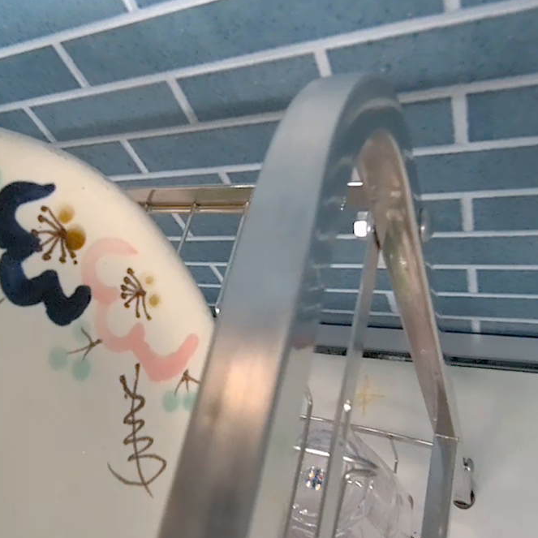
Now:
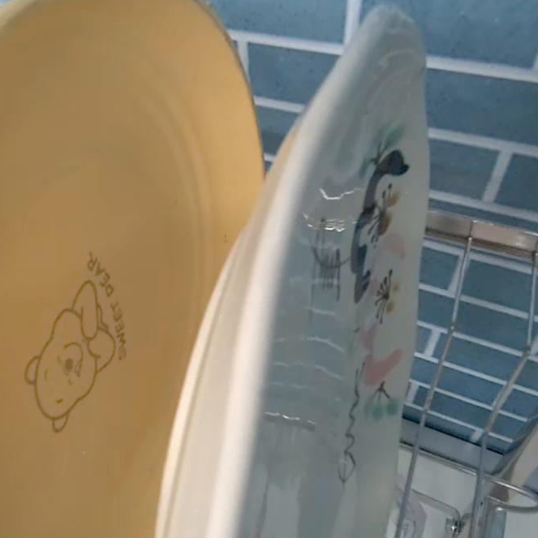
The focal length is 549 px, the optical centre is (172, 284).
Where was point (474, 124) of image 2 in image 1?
[276, 36]
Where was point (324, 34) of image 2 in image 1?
[110, 10]
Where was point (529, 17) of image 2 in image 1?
out of view
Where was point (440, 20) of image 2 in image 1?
out of view
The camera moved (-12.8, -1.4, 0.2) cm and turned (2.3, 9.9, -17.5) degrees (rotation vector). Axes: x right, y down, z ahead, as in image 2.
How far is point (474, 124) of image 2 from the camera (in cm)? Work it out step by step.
Same point in image 1: (276, 36)
Lens distortion: small, but non-square pixels can throw off triangulation
Depth ≈ 29.9 cm
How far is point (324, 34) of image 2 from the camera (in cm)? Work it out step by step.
Same point in image 1: (110, 10)
Lens distortion: small, but non-square pixels can throw off triangulation
Depth ≈ 30.2 cm
